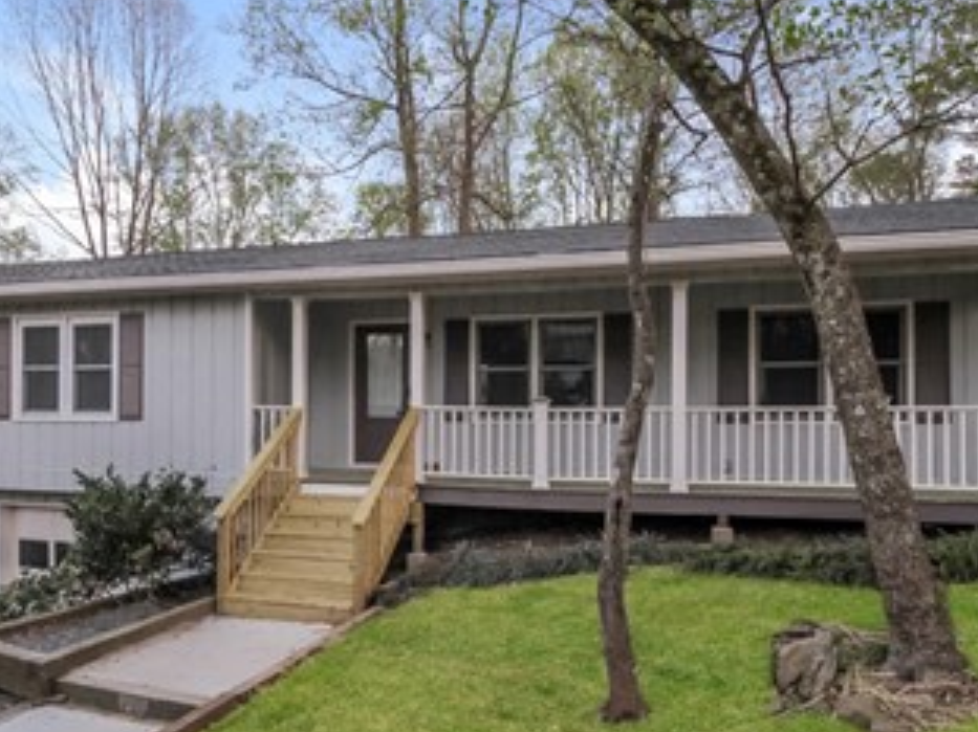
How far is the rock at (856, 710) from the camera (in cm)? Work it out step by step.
Edge pixels: (838, 697), (877, 717)
Actual size ~ 22.5 cm
Apparent size = sqrt((877 - 838)**2 + (717 - 697)**2) = 44 px
Focal length ~ 870 px
Distance from the camera = focal length * actual size / apparent size = 870 * 22.5 / 44 = 444.9 cm
